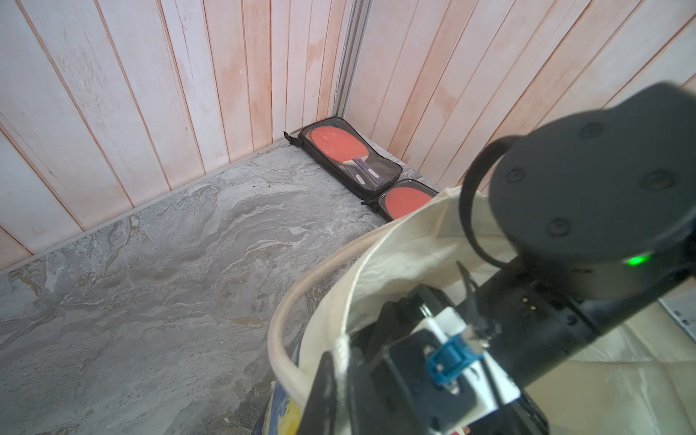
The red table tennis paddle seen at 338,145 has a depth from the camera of 63.5 centimeters.
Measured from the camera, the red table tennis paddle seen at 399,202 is 58.4 centimeters away.
